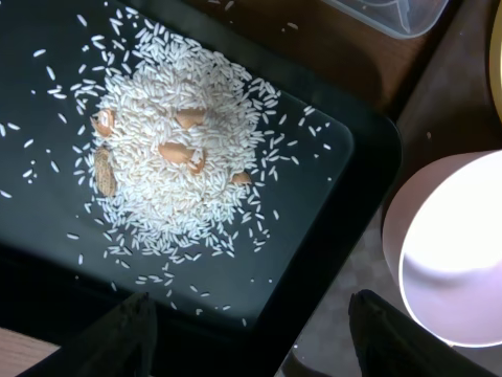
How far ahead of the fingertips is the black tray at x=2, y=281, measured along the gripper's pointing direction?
Approx. 0.081 m.

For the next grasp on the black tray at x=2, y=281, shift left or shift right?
Left.

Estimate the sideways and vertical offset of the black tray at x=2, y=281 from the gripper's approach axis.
Left: 0.144 m and down: 0.062 m.

